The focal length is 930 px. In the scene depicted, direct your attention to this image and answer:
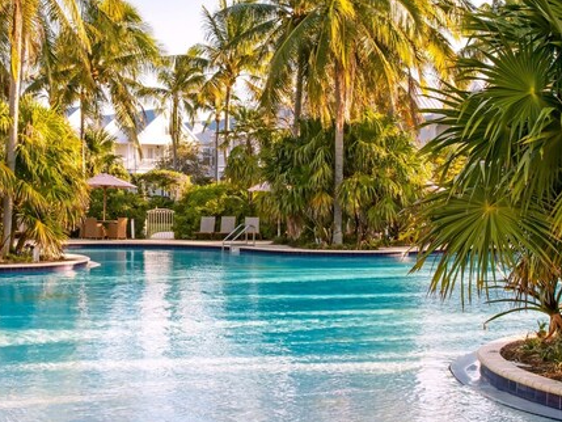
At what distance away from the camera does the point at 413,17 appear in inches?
948

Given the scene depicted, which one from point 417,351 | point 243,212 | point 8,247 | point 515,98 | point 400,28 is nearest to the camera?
point 515,98

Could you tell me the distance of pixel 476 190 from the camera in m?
6.97

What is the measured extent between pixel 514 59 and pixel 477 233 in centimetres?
127

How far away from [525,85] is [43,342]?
6.18 metres

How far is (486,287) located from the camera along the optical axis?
7.30 m

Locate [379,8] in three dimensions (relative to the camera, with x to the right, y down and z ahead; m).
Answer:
(2.45, -5.11, 23.64)

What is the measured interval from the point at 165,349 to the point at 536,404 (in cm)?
411

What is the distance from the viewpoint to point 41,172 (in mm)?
20253

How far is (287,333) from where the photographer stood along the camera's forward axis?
11529 millimetres

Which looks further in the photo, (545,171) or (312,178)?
(312,178)

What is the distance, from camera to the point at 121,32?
951 inches

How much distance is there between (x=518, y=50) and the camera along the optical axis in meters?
6.99

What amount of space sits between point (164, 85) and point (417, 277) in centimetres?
2284

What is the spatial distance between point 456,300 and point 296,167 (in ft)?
37.2

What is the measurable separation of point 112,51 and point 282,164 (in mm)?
6001

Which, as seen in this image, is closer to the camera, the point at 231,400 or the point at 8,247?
the point at 231,400

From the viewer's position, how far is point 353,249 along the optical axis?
2524 centimetres

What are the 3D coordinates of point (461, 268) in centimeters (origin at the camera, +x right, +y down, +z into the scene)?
(126, 40, 670)

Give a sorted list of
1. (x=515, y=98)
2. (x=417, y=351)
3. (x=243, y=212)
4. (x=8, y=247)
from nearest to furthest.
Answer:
(x=515, y=98) < (x=417, y=351) < (x=8, y=247) < (x=243, y=212)

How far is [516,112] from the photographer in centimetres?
667

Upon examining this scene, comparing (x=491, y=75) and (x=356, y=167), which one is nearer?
(x=491, y=75)

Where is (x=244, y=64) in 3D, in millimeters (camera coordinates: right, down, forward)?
(-1427, -5629, 35573)
